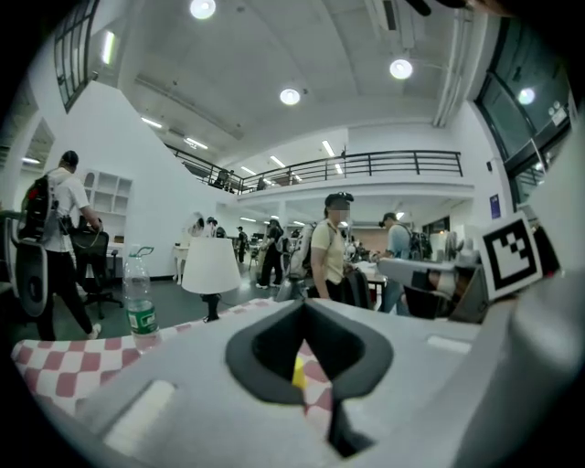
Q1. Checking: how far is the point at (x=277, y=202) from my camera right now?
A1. About 4.19m.

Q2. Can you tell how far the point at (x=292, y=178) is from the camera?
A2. About 4.23m.

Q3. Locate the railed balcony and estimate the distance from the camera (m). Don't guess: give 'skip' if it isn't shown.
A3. (x=393, y=164), 2.75m

